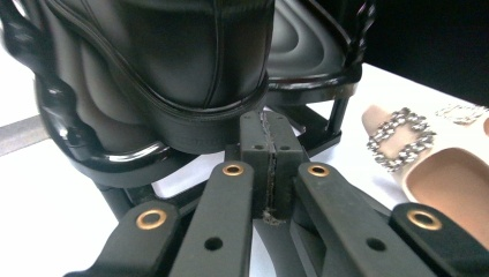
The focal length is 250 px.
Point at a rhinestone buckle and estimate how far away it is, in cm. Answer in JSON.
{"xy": [403, 118], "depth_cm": 22.1}
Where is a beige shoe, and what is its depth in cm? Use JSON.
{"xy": [437, 163], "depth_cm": 21.7}
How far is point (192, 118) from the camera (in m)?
0.14
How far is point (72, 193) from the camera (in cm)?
26.1
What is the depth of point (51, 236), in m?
0.23
